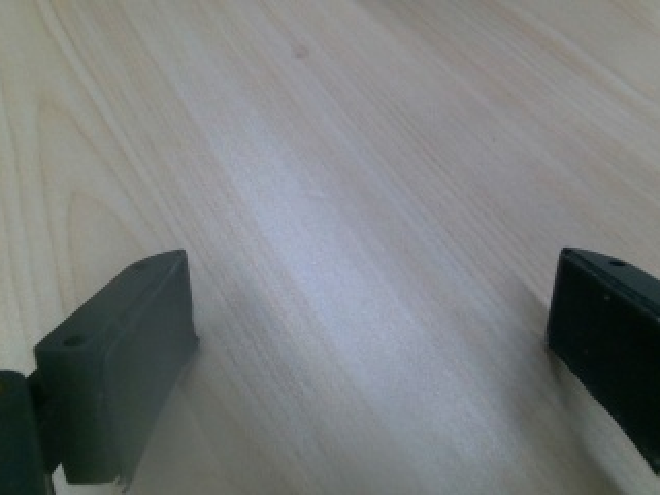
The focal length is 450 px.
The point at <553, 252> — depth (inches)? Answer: ~4.4 in
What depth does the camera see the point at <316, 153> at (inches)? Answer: ~5.0 in
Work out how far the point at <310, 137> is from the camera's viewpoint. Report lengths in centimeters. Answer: ~13.0 cm
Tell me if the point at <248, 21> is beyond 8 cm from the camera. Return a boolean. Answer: True
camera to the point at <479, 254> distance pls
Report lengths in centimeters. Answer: ~11.1 cm
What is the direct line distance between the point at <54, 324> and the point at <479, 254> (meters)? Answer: ~0.103 m
